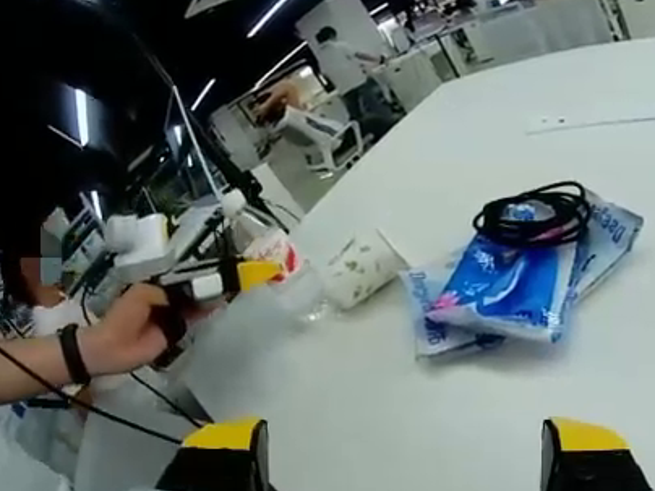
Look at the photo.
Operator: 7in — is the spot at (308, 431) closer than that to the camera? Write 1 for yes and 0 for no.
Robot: 0
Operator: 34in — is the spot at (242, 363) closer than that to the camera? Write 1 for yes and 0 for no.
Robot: 1
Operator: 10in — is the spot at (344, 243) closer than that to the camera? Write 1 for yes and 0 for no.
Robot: 0
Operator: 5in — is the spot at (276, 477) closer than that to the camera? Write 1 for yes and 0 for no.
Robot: 0
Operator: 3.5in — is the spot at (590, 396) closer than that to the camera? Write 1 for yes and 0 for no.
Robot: 0
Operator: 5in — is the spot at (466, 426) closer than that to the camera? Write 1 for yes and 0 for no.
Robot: 0
